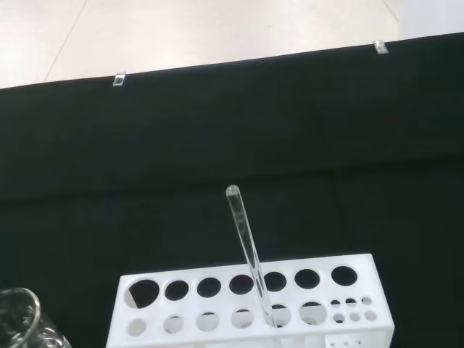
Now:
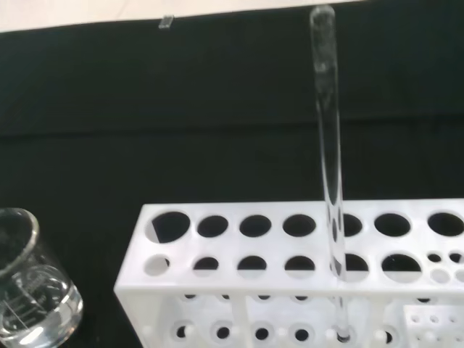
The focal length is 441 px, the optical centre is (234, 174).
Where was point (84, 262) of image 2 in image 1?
[70, 319]
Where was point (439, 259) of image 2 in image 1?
[339, 304]
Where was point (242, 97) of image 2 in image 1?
[192, 155]
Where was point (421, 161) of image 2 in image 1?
[337, 208]
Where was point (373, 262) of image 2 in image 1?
[293, 310]
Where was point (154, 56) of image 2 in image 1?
[111, 117]
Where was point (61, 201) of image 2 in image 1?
[43, 265]
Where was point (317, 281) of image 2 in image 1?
[255, 329]
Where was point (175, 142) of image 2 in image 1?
[137, 202]
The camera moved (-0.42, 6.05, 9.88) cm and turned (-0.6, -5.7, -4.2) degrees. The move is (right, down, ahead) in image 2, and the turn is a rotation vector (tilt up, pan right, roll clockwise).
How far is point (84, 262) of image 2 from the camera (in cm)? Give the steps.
In image 1: (70, 319)
Lens distortion: small
Corrected for the turn = (70, 319) rotated by (0.6, 5.7, 4.2) degrees = (109, 299)
Parallax in y = 299 - 262 = 37 px
Pixels from centre = 299 - 174 = 125 px
Depth = (focal length × move down - pixels from centre × move ahead) / parallax = (441 × 6.05 - 125 × 9.88) / 37 = (2668.05 - 1235) / 37 = 1433.05 / 37 = 38.7 cm
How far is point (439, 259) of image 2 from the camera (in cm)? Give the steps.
In image 1: (339, 304)
Lens distortion: small
Corrected for the turn = (339, 304) rotated by (0.6, 5.7, 4.2) degrees = (376, 312)
Parallax in x = 376 - 439 = -63 px
Pixels from centre = 376 - 234 = 142 px
Depth = (focal length × move right - pixels from centre × move ahead) / parallax = (441 × (-0.42) - 142 × 9.88) / (-63) = (-185.22 - 1402.96) / (-63) = -1588.18 / (-63) = 25.2 cm
